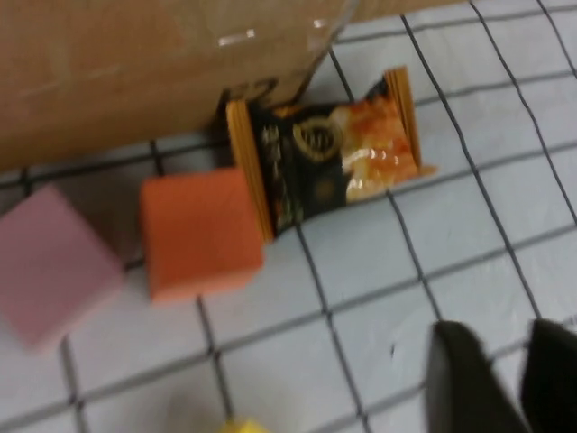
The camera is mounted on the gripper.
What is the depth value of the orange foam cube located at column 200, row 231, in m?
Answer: The depth is 0.196 meters.
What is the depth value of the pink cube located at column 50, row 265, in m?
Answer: The depth is 0.179 meters.
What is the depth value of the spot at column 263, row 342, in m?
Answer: The depth is 0.218 meters.
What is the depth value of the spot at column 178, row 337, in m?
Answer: The depth is 0.210 meters.
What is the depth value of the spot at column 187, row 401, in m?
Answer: The depth is 0.203 meters.
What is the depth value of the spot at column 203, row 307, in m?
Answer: The depth is 0.216 meters.
